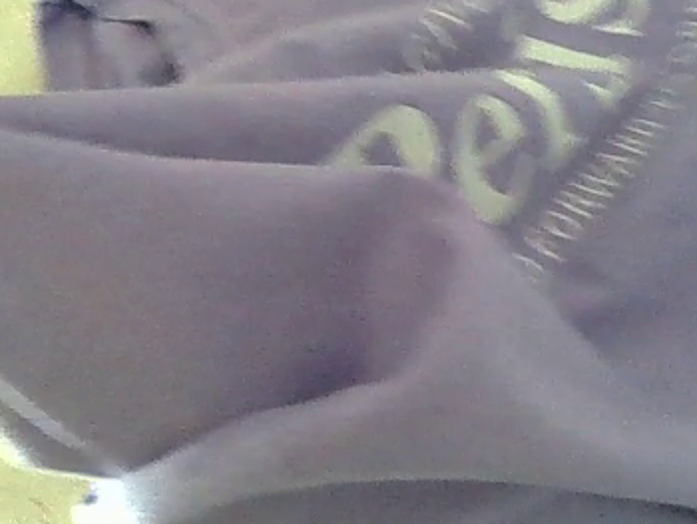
1. depth of the spot at pixel column 0, row 471
No need to be exact. Tell me briefly.
Looks like 10 inches.
2. Straight-line distance, the spot at pixel column 0, row 471 to the spot at pixel column 32, row 162? No need to be exact. Tell me briefly.
8 inches or so.
3. Need to know how much deeper the spot at pixel column 64, row 513 is than the spot at pixel column 32, row 162. No need to be exact. Tell me briefly.
Roughly 6 inches.
4. Roughly how far is the spot at pixel column 8, row 158 from the spot at pixel column 243, row 26 in the actual scene? No need to be exact. Tell me briefly.
About 8 inches, straight-line.
5. Along the viewing direction, how far away is the spot at pixel column 243, row 26? No need to be exact. Tell me briefly.
It's 12 inches away.
6. please estimate depth for the spot at pixel column 8, row 158
No need to be exact. Tell me briefly.
The spot at pixel column 8, row 158 sits about 4 inches away.
7. How much distance lies between the spot at pixel column 64, row 513 and the spot at pixel column 4, row 479, point to point? No need to be exact. Tell me briefly.
Just about 1 inch.
